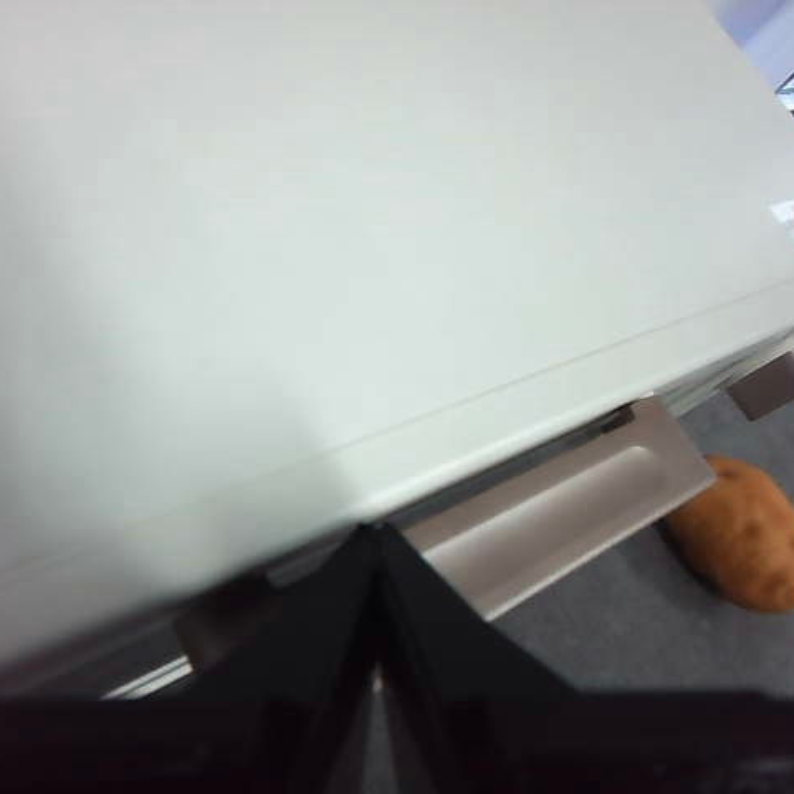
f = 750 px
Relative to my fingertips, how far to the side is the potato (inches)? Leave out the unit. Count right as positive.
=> 7.5
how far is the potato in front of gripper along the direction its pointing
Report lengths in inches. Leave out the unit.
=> 9.5
